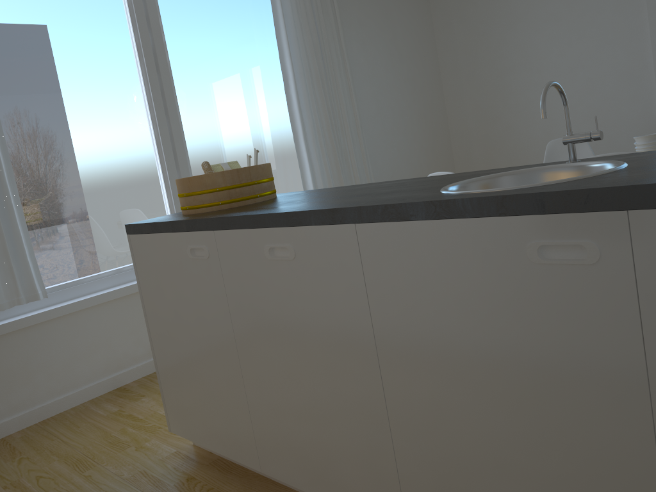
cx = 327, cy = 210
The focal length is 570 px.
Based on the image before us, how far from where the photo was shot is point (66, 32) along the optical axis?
318 centimetres

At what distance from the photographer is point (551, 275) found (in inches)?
40.6

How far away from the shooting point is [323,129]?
14.1 feet

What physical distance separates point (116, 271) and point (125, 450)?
3.84 feet

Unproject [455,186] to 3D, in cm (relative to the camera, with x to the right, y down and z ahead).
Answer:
(32, -6, 142)

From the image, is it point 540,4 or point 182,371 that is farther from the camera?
point 540,4

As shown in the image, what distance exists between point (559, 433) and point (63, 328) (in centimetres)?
266

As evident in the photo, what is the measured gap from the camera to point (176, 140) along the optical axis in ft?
11.8

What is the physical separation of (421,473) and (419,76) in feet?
14.7

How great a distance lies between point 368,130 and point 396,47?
0.91 m

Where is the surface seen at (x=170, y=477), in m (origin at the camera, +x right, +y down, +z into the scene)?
(-0.59, 1.00, 2.12)

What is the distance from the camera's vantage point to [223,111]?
390 cm

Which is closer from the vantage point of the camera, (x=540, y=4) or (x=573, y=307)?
(x=573, y=307)

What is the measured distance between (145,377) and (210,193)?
1.70 m

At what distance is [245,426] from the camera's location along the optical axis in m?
1.87

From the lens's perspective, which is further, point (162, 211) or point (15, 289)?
point (162, 211)

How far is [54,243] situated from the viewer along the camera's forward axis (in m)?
3.07

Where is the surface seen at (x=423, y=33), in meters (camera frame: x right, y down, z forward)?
(0.92, -1.70, 5.46)

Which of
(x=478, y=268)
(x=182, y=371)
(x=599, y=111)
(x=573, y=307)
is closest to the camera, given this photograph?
(x=573, y=307)

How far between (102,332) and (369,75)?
9.81 ft

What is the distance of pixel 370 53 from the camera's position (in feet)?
16.0

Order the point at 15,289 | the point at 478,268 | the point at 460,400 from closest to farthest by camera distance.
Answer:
1. the point at 478,268
2. the point at 460,400
3. the point at 15,289

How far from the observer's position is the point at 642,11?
4324 mm
